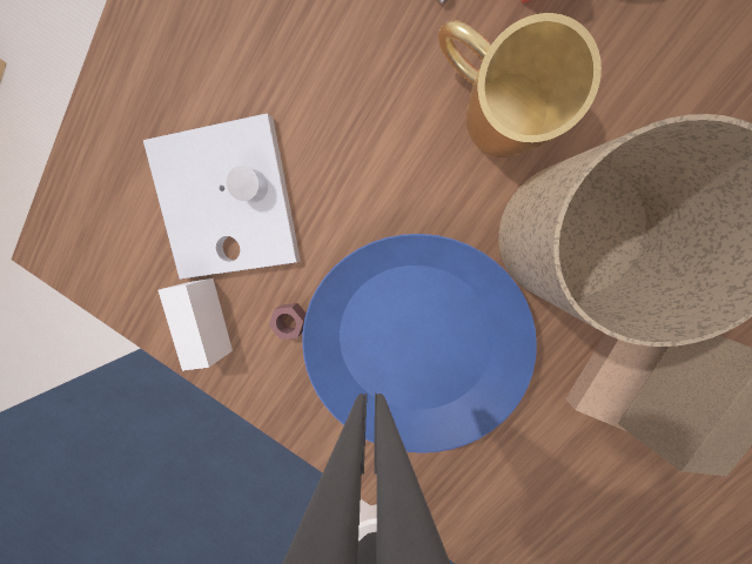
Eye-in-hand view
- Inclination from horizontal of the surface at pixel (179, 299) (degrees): 0
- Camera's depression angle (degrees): 78
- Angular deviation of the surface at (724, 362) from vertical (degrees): 23
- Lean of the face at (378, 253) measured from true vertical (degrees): 49
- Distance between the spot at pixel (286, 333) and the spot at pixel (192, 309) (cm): 9
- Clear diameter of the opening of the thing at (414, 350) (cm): 21
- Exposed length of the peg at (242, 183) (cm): 2
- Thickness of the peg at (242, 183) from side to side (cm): 3
